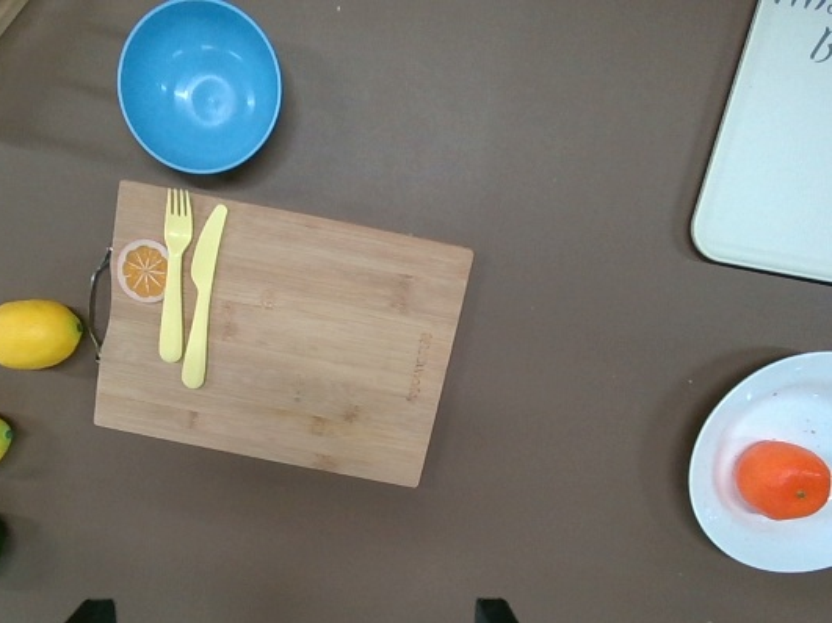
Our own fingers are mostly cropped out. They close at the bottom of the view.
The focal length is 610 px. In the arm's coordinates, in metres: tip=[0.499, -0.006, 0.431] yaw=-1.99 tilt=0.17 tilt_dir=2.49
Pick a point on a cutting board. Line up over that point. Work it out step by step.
Cutting board: pixel (336, 313)
Going straight down, the gripper lands at: (341, 334)
Error right in the image ~ -0.005 m
Error up in the image ~ 0.019 m
Image right, in the arm's axes = (cos(yaw), sin(yaw)) = (cos(-1.99), sin(-1.99)) = (-0.407, -0.913)
Image up, in the arm's axes = (-sin(yaw), cos(yaw)) = (0.913, -0.407)
Move = error right * image right + error up * image up = -0.005 * (-0.407, -0.913) + 0.019 * (0.913, -0.407) = (0.019, -0.003) m
New position = tip + move = (0.499, -0.006) + (0.019, -0.003) = (0.518, -0.009) m
Distance to move = sqrt(0.019**2 + (-0.003)**2) = 0.019 m
Lined up before the move (within 0.02 m)? 0.019 < 0.02, so yes
